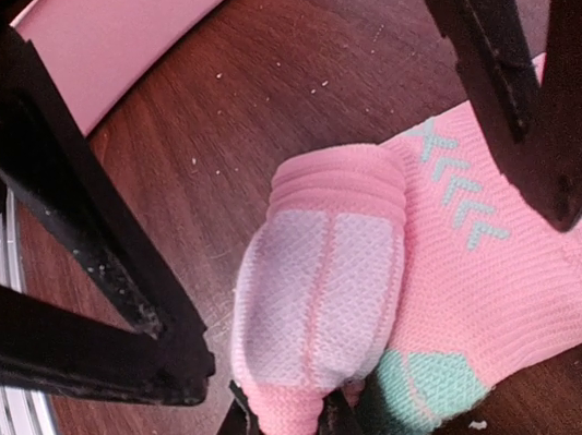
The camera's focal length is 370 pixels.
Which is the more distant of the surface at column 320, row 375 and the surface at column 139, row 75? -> the surface at column 139, row 75
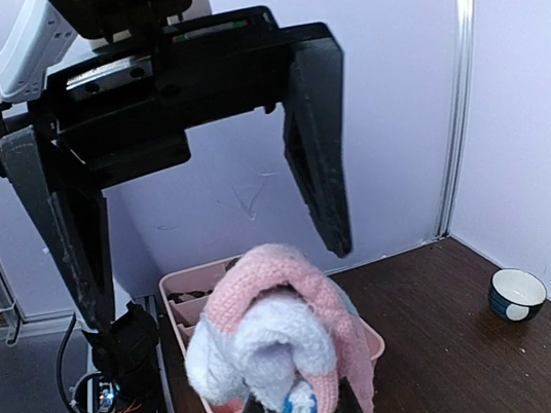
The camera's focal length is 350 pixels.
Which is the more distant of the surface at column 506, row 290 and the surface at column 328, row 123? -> the surface at column 506, row 290
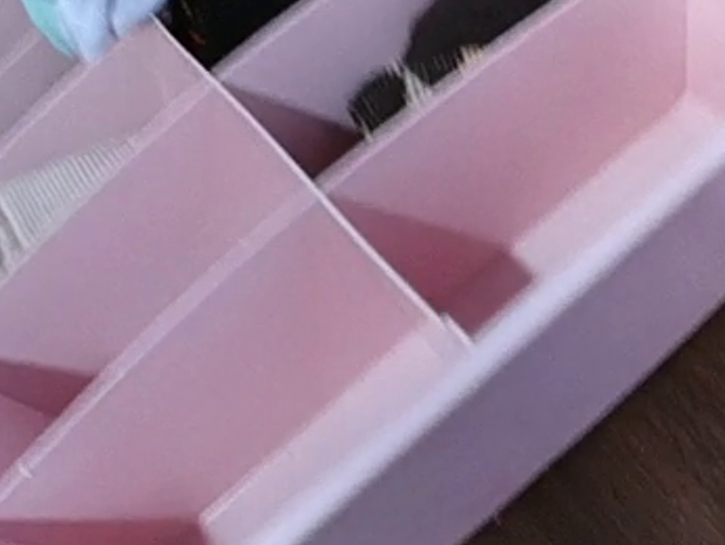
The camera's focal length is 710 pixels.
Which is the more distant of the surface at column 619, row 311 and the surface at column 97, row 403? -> the surface at column 97, row 403
